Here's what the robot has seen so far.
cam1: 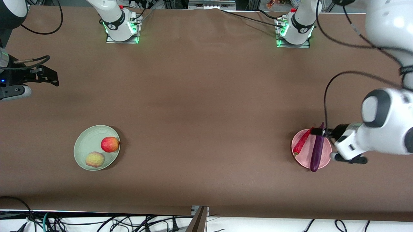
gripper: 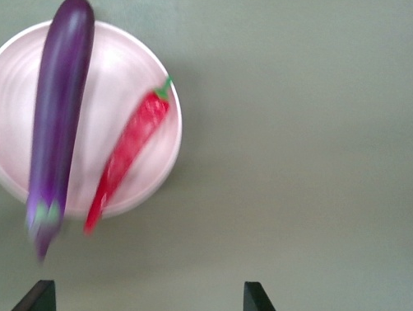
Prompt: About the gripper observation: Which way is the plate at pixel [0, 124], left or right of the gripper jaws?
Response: left

